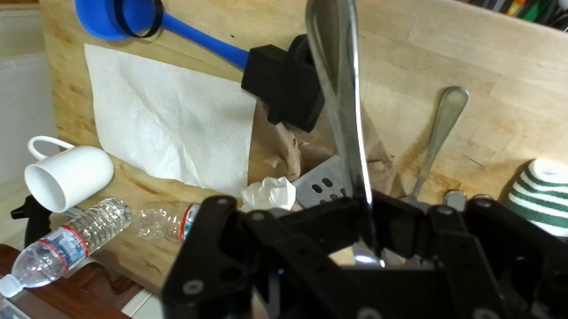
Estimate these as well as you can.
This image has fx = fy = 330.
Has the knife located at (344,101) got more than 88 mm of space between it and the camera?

Yep

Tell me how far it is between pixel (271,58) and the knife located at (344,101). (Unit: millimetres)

206

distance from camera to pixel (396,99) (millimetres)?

343

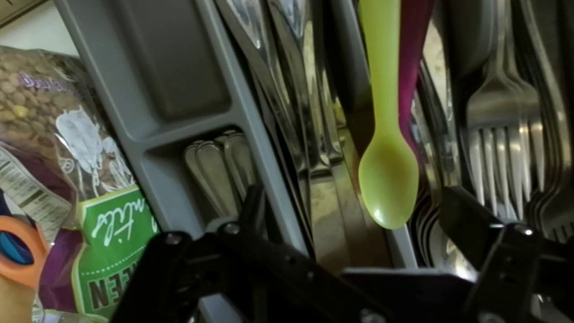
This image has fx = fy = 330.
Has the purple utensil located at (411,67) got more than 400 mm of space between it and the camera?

Nope

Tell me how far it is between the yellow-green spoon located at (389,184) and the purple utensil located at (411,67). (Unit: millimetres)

64

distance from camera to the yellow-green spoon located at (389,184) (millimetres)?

185

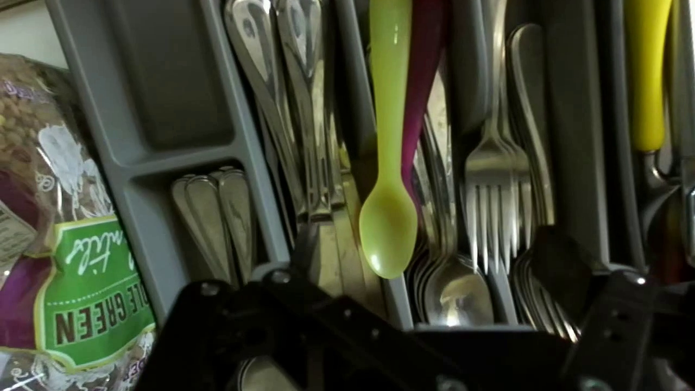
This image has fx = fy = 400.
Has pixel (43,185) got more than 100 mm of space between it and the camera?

Yep

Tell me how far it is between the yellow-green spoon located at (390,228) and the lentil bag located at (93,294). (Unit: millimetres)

144

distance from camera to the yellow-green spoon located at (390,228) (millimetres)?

223

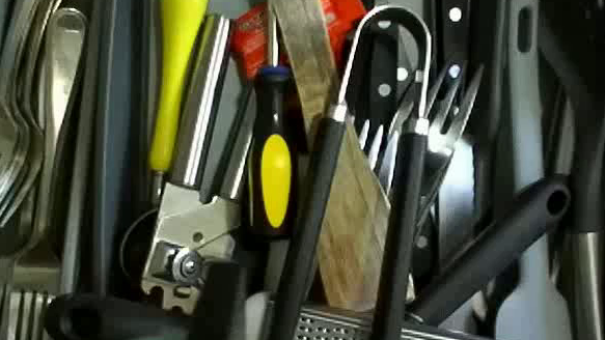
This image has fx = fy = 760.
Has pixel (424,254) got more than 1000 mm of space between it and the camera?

Nope

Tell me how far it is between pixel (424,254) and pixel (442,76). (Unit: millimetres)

105

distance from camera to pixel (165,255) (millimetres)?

412

